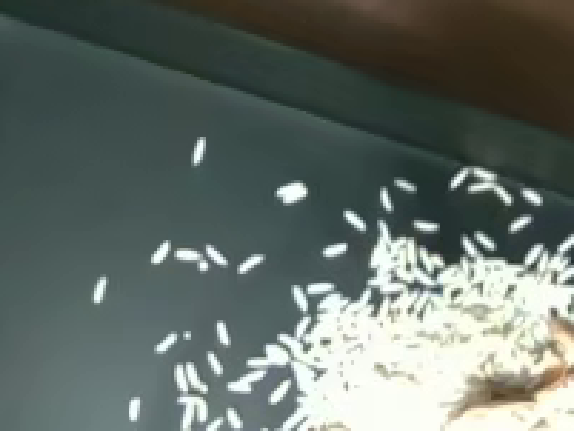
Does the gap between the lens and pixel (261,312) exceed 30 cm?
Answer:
nope
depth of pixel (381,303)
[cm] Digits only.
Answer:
24.2
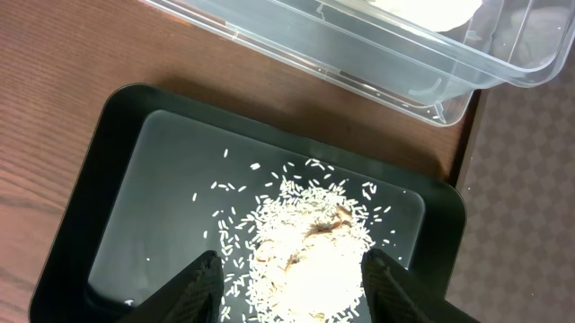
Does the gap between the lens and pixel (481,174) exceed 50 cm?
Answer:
nope
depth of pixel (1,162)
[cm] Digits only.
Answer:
23.5
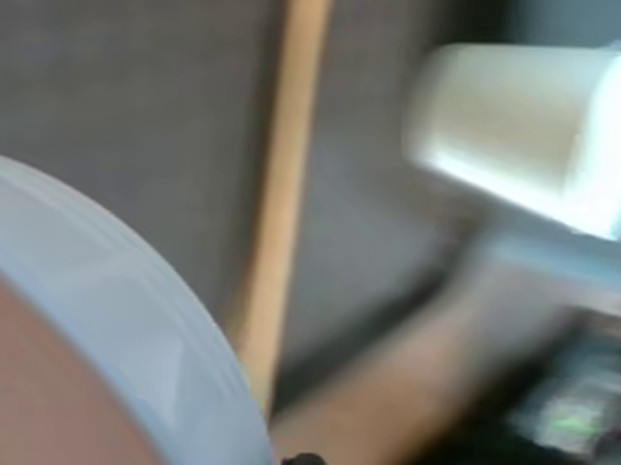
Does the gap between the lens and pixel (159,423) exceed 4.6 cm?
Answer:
yep
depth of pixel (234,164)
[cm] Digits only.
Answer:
27.2
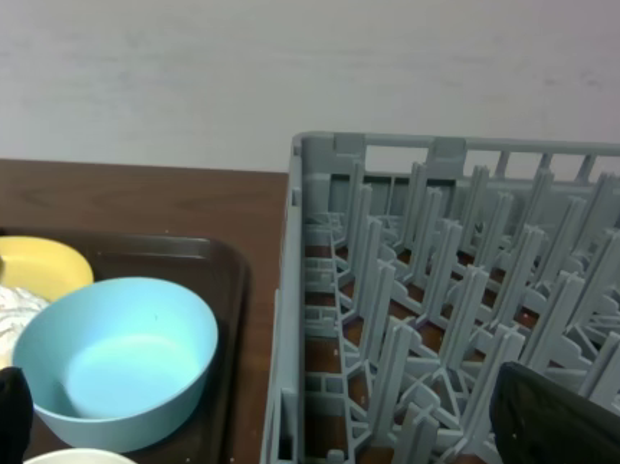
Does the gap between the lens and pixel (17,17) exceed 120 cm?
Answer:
nope
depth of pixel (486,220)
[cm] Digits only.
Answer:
46.4
